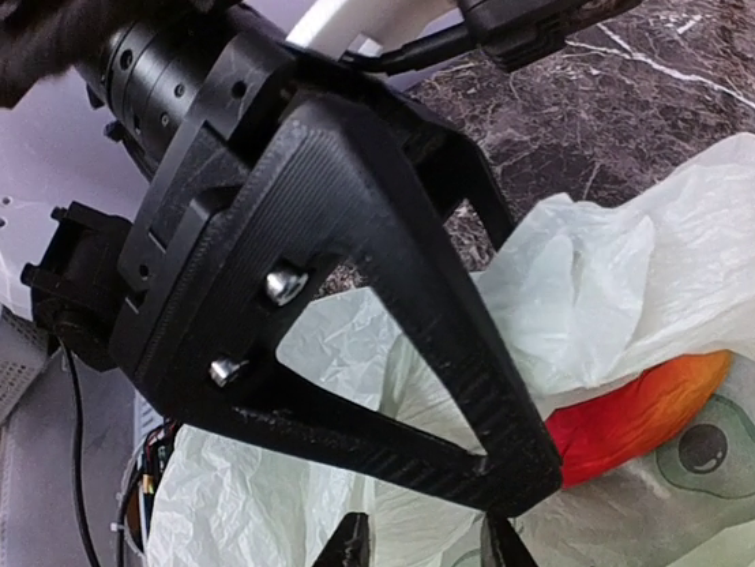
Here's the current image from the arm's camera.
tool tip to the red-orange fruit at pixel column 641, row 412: 10 centimetres.
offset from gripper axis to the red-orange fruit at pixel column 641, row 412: Right by 8 centimetres, then down by 2 centimetres.
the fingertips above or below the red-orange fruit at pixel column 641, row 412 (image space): Below.
